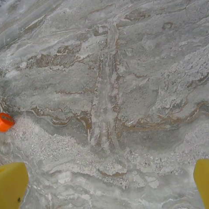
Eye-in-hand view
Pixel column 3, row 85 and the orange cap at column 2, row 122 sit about 10 cm from each other.
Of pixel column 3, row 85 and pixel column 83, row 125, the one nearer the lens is pixel column 83, row 125.
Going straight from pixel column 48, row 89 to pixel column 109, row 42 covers 13 cm.
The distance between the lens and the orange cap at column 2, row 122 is 28 cm.
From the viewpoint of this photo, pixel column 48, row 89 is 29 cm away.
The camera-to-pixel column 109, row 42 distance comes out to 27 cm.
